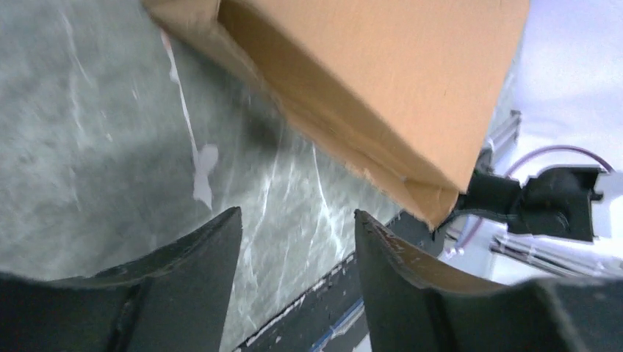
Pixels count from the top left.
camera range to the point at 118,97 ... 124 millimetres.
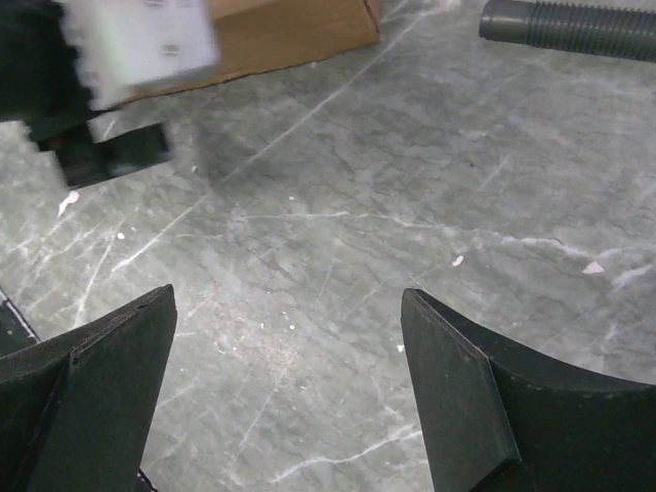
camera range to the point at 514,470 ... 72 millimetres.
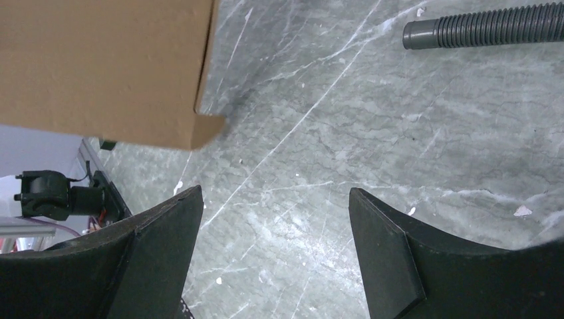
camera range to the point at 376,30 ... 299 millimetres.
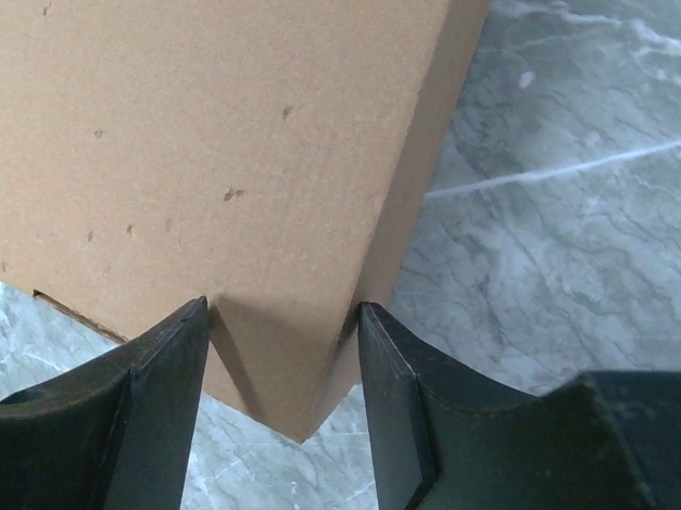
camera range to the point at 159,402 ... 90 millimetres.
